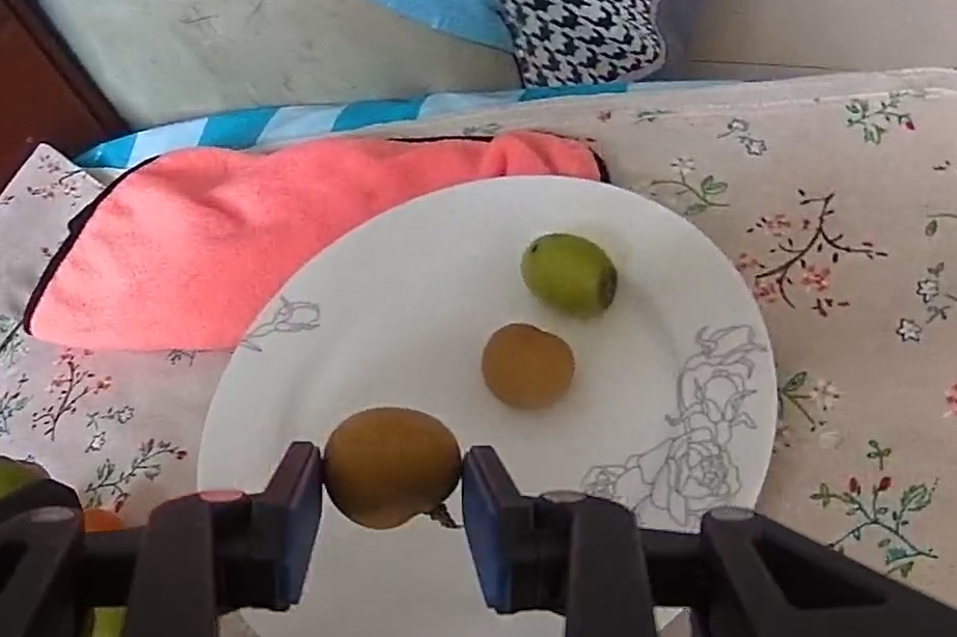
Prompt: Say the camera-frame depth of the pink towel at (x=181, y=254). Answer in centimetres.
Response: 36.2 cm.

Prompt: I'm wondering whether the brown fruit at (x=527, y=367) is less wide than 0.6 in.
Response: no

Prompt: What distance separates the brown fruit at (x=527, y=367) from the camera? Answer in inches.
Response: Estimated at 9.6 in.

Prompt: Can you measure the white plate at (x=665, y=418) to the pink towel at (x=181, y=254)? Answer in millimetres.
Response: Around 234 mm.

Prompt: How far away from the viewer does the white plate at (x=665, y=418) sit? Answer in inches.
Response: It's 9.1 in away.

